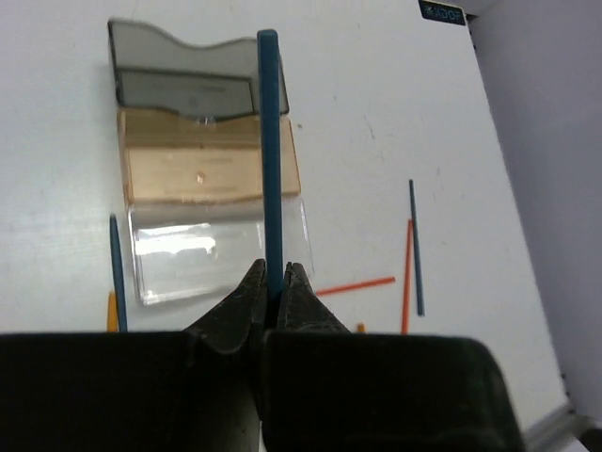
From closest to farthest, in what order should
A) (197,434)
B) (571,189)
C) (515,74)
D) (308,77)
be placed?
(197,434) → (308,77) → (571,189) → (515,74)

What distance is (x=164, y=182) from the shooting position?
365 mm

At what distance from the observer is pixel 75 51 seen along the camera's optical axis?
0.351 m

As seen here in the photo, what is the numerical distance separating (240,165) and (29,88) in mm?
203

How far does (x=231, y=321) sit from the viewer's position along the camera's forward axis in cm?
8.6

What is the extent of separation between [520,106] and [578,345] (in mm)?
427

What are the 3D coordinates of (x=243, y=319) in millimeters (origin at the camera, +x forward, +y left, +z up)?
(87, 12, -21)

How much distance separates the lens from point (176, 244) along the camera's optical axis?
365mm

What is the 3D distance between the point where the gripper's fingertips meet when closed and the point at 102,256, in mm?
250

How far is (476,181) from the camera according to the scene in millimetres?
583

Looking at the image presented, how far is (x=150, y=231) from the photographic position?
0.355 m

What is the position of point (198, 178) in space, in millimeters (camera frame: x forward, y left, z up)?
(384, 99, 53)

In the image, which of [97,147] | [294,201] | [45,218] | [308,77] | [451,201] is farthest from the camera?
[451,201]

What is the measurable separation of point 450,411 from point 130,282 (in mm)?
353

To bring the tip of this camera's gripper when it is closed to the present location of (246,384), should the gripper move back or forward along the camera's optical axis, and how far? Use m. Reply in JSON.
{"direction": "back", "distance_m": 0.080}

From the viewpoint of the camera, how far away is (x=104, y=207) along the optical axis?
1.119 ft

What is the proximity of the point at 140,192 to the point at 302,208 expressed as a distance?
0.179 m

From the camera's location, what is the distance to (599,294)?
0.593m

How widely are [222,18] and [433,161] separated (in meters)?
0.345

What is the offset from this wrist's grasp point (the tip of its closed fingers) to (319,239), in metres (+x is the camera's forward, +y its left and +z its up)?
(0.289, -0.035, 0.005)

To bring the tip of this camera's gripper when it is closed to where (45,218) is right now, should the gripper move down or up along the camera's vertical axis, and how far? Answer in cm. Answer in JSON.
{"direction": "up", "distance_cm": 2.6}

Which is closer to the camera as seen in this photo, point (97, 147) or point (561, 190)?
point (97, 147)

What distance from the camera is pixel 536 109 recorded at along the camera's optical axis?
0.630 meters

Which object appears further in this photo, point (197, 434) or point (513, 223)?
point (513, 223)

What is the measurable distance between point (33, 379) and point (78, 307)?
336 millimetres

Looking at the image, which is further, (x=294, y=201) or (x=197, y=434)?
(x=294, y=201)

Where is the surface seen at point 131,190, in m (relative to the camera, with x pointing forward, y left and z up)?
(0.325, 0.144, 0.034)
